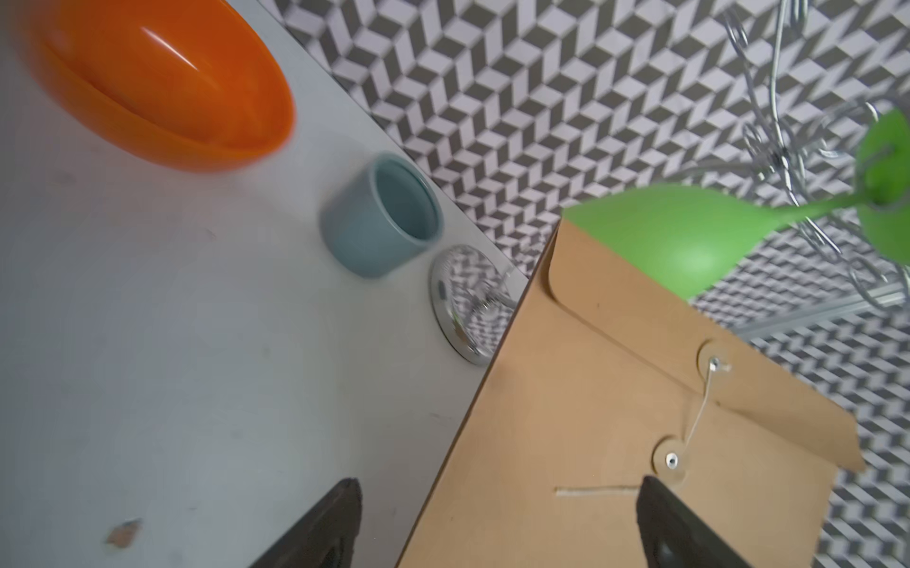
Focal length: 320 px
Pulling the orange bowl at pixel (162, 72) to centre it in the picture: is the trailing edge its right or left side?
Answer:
left
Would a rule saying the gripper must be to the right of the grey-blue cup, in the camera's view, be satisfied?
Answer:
yes
